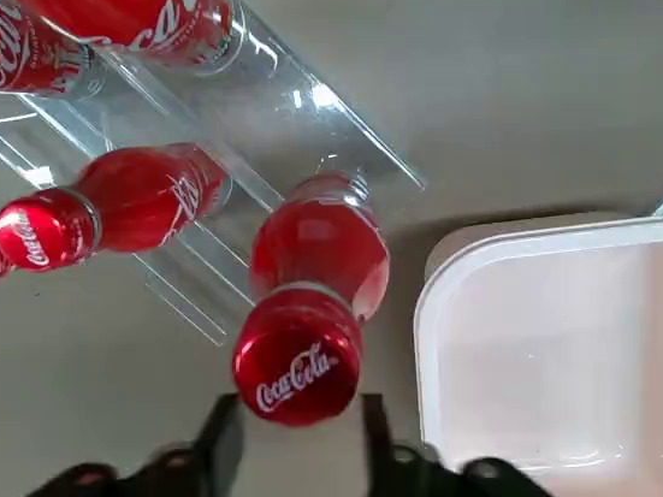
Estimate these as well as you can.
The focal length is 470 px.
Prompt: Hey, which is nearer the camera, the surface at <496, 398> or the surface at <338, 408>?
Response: surface at <338, 408>

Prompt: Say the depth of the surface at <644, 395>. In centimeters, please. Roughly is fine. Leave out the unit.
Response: 44

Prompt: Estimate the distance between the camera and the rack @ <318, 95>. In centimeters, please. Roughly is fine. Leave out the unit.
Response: 40

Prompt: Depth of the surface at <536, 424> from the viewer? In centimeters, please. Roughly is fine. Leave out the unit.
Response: 47

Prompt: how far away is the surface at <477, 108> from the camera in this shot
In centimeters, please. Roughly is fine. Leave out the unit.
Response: 39

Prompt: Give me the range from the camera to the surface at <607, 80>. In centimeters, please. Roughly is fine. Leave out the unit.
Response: 38

